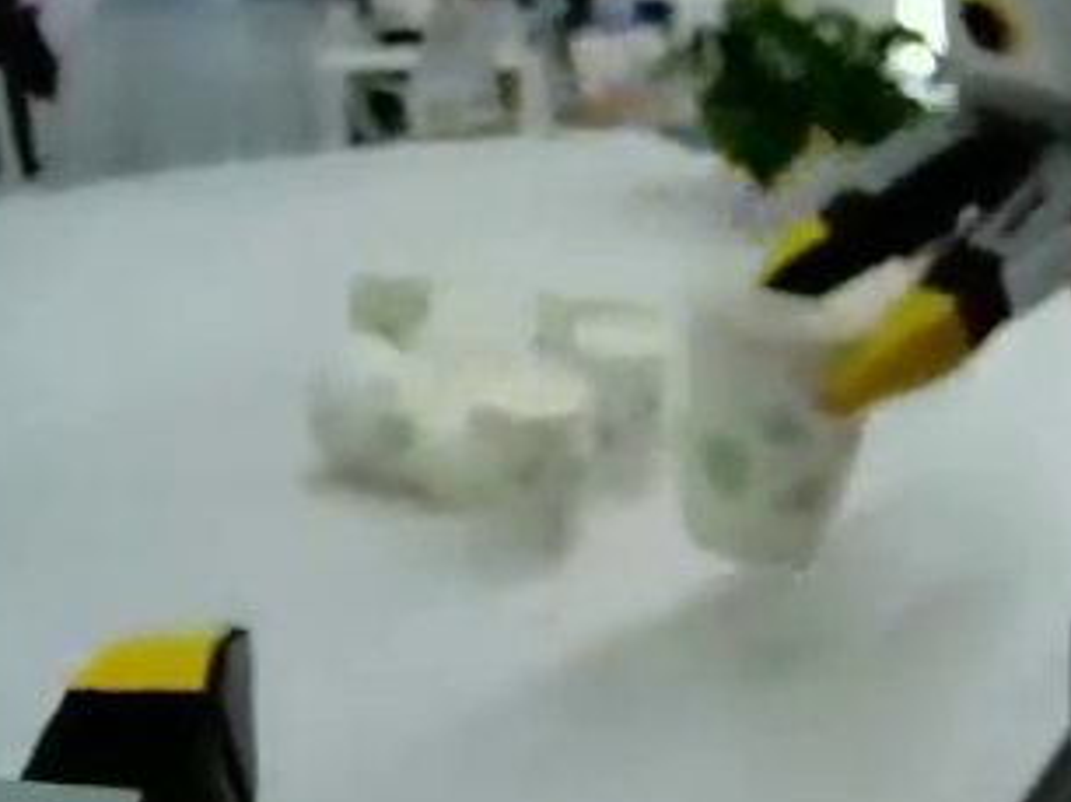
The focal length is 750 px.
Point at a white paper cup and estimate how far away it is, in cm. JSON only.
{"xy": [764, 460], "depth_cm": 23.2}
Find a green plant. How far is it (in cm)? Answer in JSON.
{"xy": [789, 82], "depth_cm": 78.8}
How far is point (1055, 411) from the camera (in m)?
0.52
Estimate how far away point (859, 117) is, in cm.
83.0
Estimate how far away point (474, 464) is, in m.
0.32
